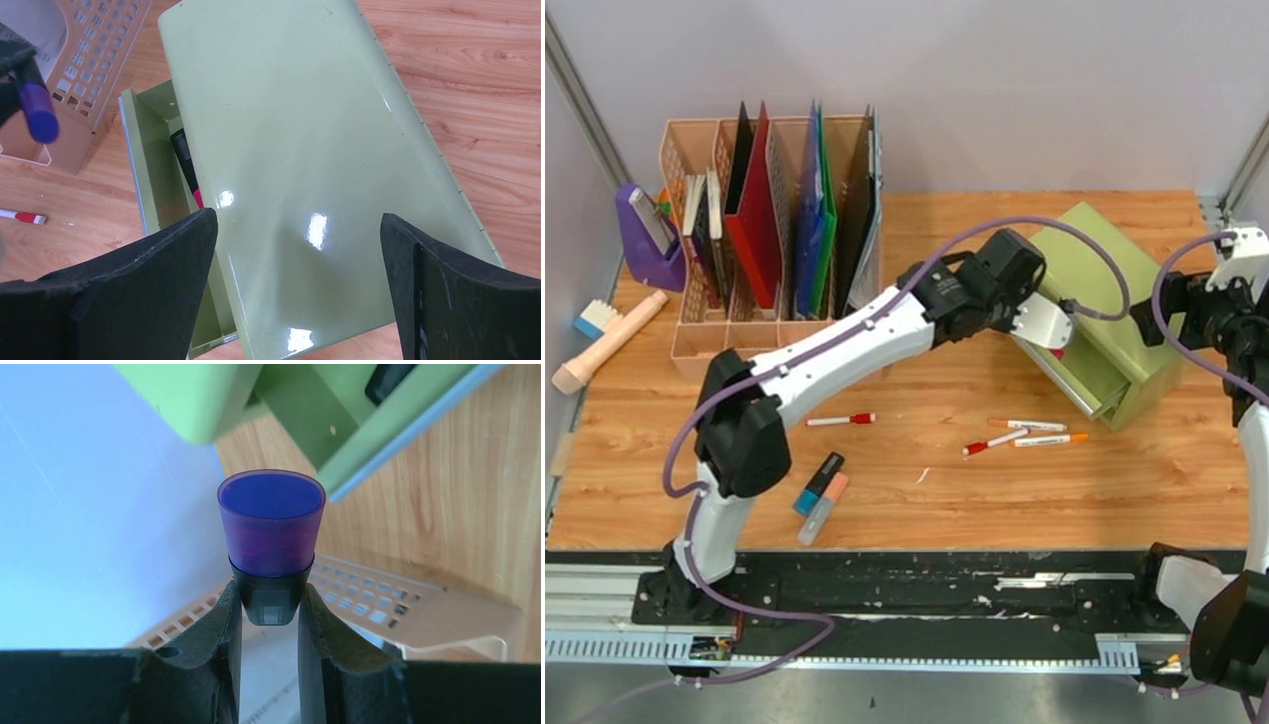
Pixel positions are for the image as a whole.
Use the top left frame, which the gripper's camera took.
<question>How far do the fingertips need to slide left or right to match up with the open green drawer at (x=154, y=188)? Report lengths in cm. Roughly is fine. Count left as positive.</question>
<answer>13</answer>
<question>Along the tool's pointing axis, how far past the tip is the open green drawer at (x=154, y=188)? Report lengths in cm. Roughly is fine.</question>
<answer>8</answer>
